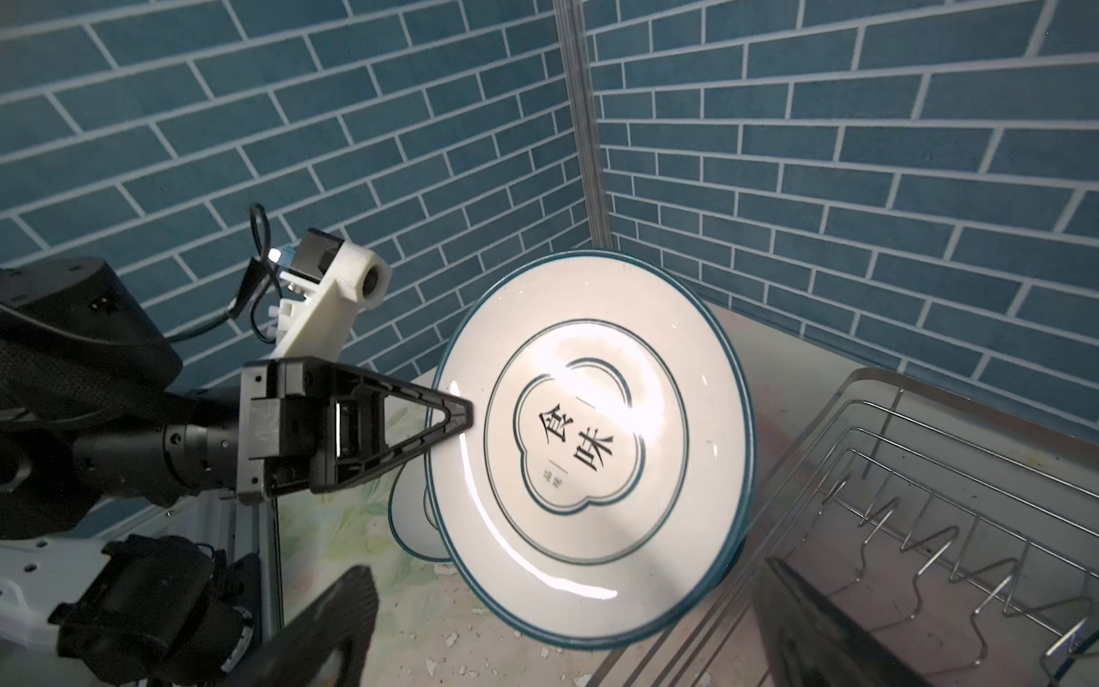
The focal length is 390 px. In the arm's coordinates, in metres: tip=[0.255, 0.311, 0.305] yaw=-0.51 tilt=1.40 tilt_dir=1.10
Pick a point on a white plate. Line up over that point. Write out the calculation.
White plate: at (589, 488)
Spot straight below the gripper: below the image
Error right in the image ~ 0.004 m
Error up in the image ~ 0.075 m
Image right, in the arm's axes = (cos(yaw), sin(yaw)) = (cos(-0.51), sin(-0.51)) = (0.873, -0.488)
Image up, in the arm's axes = (-sin(yaw), cos(yaw)) = (0.488, 0.873)
Move = error right * image right + error up * image up = 0.004 * (0.873, -0.488) + 0.075 * (0.488, 0.873) = (0.040, 0.064) m
New position = tip + move = (0.255, 0.311) + (0.040, 0.064) = (0.295, 0.375) m
Length of the move = sqrt(0.040**2 + 0.064**2) = 0.075 m
Lined up already (within 0.02 m)? 0.075 >= 0.02, so no
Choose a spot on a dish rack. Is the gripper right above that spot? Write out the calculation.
Dish rack: at (925, 504)
Spot straight below the gripper: below the image
Error right in the image ~ 0.298 m
Error up in the image ~ 0.168 m
Image right, in the arm's axes = (cos(yaw), sin(yaw)) = (cos(-0.51), sin(-0.51)) = (0.873, -0.488)
Image up, in the arm's axes = (-sin(yaw), cos(yaw)) = (0.488, 0.873)
Move = error right * image right + error up * image up = 0.298 * (0.873, -0.488) + 0.168 * (0.488, 0.873) = (0.342, 0.001) m
New position = tip + move = (0.255, 0.311) + (0.342, 0.001) = (0.597, 0.312) m
Length of the move = sqrt(0.342**2 + 0.001**2) = 0.342 m
Lined up (within 0.02 m)? 0.342 >= 0.02, so no
